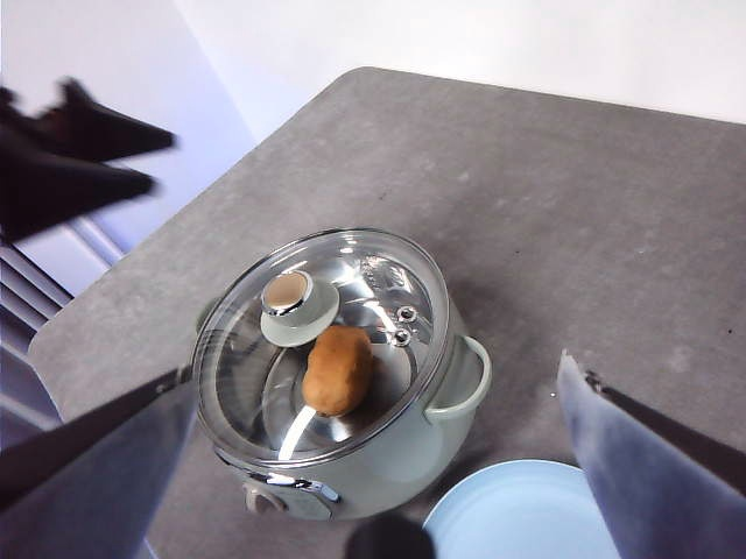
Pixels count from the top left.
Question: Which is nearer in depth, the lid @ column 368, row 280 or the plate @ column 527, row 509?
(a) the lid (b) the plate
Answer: b

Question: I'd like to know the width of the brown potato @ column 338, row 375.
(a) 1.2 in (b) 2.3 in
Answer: b

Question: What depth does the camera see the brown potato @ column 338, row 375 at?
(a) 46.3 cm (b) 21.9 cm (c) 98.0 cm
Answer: a

